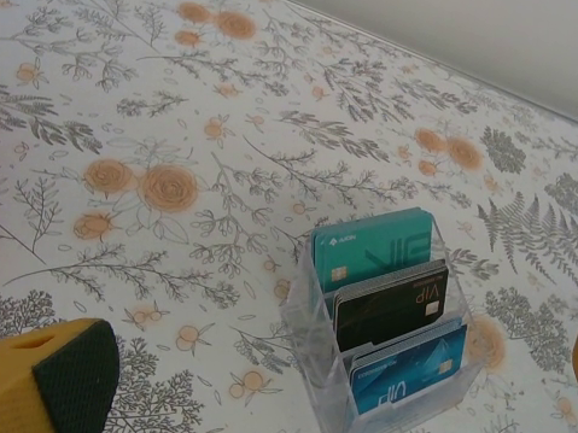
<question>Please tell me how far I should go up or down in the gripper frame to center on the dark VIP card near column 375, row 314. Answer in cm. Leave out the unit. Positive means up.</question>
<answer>-13</answer>
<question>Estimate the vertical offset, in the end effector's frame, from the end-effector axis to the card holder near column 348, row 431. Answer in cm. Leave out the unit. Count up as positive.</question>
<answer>-17</answer>
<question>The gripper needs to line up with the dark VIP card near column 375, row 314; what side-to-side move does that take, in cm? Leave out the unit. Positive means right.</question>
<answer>2</answer>
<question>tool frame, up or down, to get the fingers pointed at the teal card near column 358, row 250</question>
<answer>down</answer>
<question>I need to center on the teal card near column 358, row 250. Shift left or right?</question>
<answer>right</answer>
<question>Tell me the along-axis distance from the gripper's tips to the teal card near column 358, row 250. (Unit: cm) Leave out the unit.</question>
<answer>17</answer>
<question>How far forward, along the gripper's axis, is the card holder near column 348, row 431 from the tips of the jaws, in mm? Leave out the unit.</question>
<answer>103</answer>
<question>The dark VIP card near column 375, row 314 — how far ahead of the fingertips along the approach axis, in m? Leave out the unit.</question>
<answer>0.15</answer>
